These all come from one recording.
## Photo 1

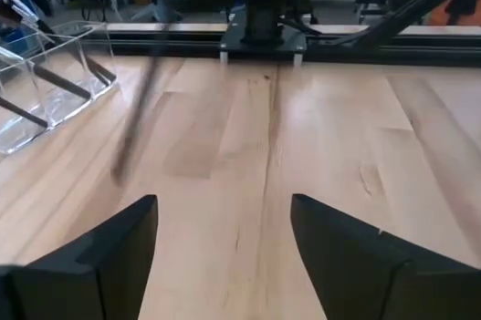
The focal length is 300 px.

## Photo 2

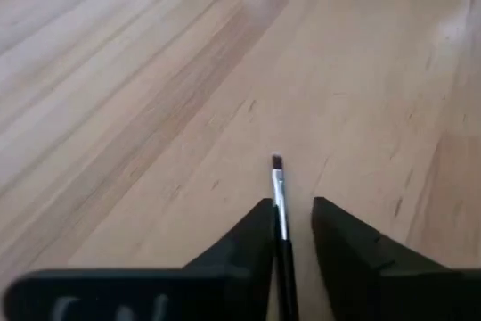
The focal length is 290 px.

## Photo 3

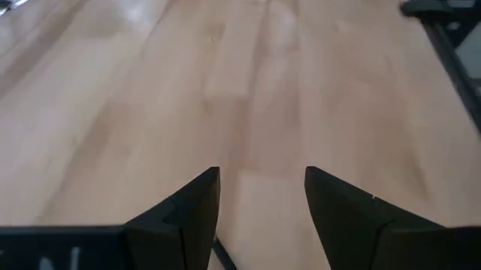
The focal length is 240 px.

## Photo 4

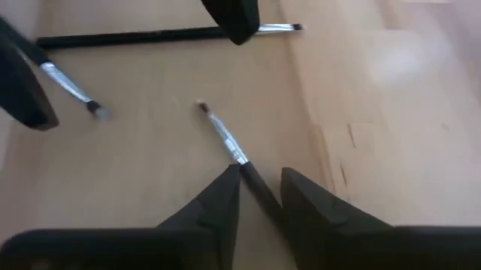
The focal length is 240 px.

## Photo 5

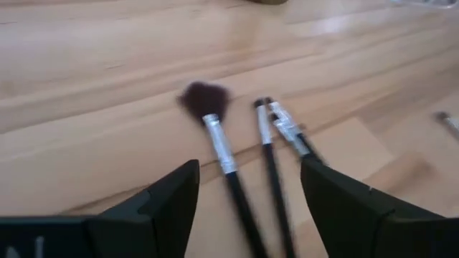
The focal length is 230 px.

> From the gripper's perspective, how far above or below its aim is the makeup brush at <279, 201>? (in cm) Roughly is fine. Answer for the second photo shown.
1 up
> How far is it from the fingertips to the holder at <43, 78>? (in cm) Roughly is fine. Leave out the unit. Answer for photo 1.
29
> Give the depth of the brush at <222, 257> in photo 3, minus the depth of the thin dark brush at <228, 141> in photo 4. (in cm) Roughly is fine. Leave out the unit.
3
